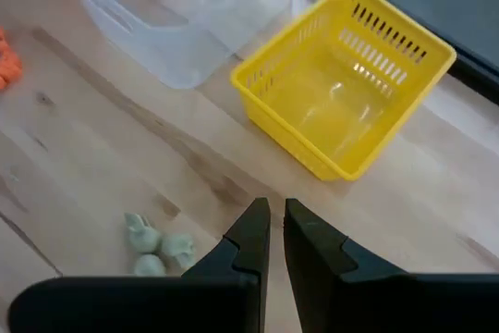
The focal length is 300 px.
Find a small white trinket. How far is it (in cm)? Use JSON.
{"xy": [145, 235], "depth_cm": 20.7}
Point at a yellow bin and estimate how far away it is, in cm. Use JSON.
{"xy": [334, 83], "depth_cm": 28.3}
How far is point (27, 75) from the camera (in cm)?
26.1
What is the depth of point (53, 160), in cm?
23.7
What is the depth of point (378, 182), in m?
0.255
